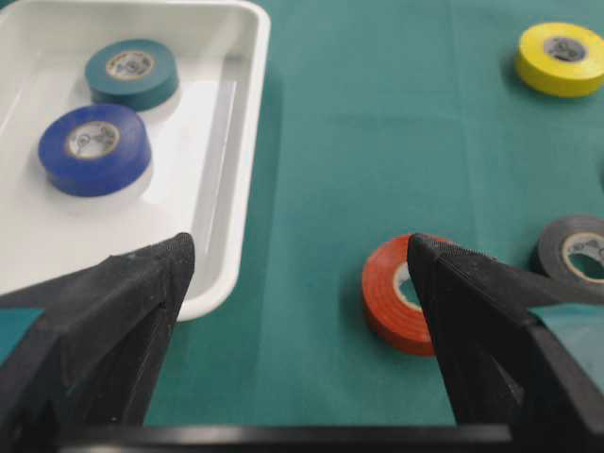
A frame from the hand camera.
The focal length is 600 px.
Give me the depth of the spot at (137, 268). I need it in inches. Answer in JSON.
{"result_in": 5.0}

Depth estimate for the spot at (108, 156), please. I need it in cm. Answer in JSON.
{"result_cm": 41.7}

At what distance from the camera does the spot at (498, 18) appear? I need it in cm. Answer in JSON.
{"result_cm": 54.8}

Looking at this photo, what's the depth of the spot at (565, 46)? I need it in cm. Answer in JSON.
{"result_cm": 49.4}

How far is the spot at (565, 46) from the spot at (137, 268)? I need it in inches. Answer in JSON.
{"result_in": 18.7}

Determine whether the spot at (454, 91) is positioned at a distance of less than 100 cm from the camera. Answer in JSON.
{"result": true}

